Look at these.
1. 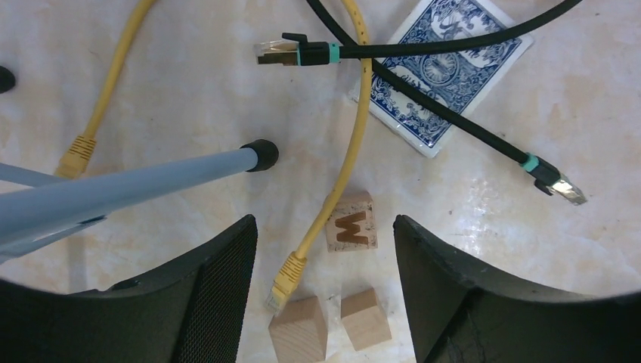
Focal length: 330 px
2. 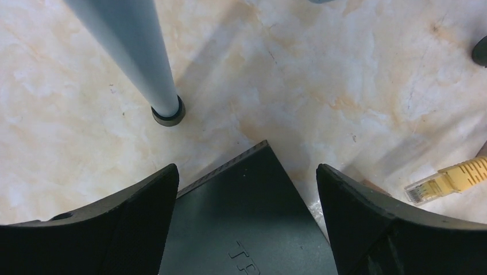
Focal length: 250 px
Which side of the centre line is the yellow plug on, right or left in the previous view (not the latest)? Left.
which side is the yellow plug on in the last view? Right.
